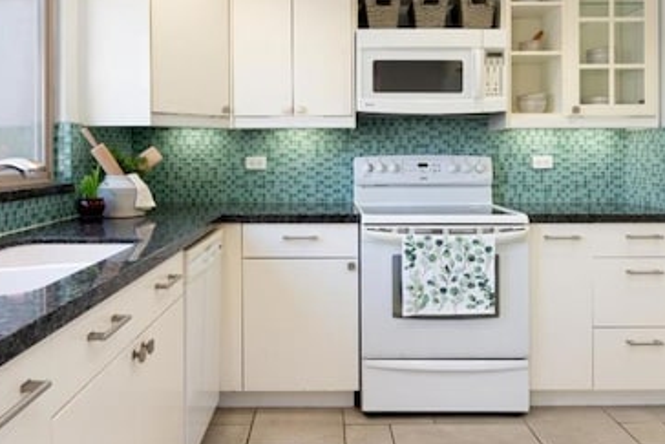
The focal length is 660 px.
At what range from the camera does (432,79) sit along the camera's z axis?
10.5 ft

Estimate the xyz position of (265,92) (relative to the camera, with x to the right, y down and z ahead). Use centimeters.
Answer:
(-33, -64, 323)

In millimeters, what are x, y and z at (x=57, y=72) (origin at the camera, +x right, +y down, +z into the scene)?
(-1191, -648, 2777)

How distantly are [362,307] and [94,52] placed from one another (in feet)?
5.44

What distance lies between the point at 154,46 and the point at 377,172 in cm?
126

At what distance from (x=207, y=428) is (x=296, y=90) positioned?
5.32 feet

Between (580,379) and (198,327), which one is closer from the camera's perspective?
(198,327)

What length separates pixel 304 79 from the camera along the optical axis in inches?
127

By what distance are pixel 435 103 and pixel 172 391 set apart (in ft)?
6.24

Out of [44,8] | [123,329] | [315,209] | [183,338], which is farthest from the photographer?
[315,209]

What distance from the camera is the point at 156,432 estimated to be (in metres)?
1.79

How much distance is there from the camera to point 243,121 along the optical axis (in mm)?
3245

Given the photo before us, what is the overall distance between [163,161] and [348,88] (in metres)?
1.07

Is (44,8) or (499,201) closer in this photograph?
(44,8)

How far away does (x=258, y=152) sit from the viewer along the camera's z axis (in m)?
3.53

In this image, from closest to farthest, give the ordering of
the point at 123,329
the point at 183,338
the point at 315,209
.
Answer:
1. the point at 123,329
2. the point at 183,338
3. the point at 315,209

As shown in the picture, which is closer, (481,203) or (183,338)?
(183,338)

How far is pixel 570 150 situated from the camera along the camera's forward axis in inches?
143

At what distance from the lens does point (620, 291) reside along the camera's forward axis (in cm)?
306

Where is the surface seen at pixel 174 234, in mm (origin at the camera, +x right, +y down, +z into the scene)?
(-523, 41, 2147)

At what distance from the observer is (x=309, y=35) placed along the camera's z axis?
10.6ft

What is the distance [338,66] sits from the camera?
10.6 ft

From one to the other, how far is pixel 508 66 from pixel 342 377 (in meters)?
1.67
